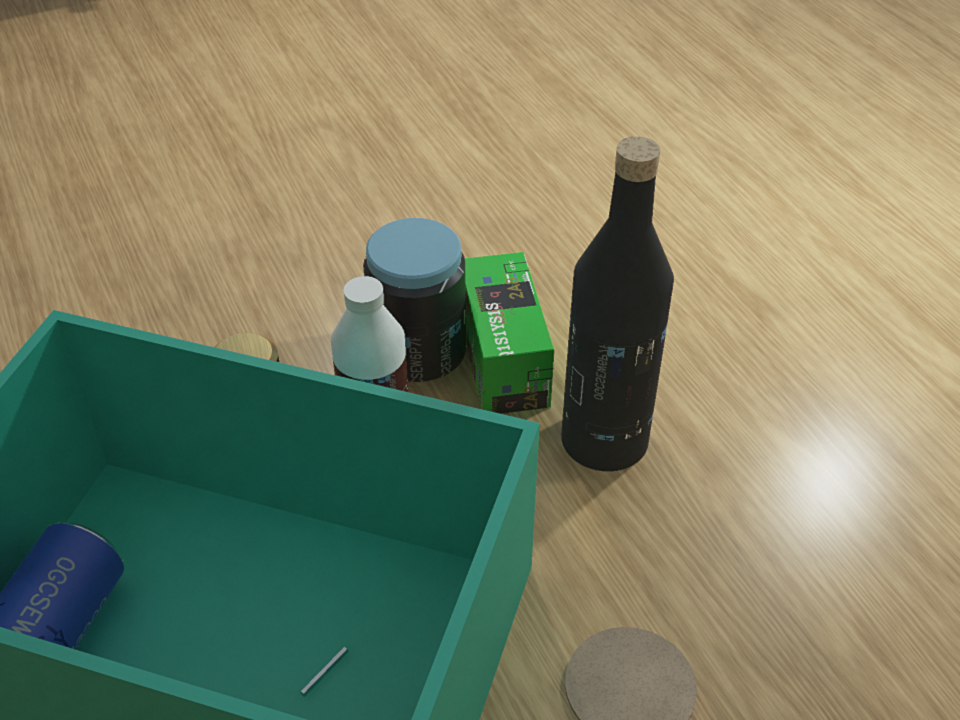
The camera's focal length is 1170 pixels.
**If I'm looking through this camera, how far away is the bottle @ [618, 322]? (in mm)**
Along the camera's viewing axis, the bottle @ [618, 322] is 872 millimetres out.

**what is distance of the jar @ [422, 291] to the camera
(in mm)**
The range from the camera to the jar @ [422, 291] is 988 millimetres.

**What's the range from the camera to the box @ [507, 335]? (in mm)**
Seen from the camera, the box @ [507, 335] lies at a depth of 1005 millimetres.

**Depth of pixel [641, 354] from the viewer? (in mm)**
The camera sees pixel [641, 354] at a depth of 899 millimetres.

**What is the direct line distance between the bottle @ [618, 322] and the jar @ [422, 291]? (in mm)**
The distance from the bottle @ [618, 322] to the jar @ [422, 291] is 193 millimetres.

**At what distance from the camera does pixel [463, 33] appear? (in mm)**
The distance between the lens and pixel [463, 33] is 1509 millimetres.

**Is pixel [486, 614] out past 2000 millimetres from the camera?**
no

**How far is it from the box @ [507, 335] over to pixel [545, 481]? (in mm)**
Pixel [545, 481] lies at a distance from the box @ [507, 335] of about 129 millimetres.

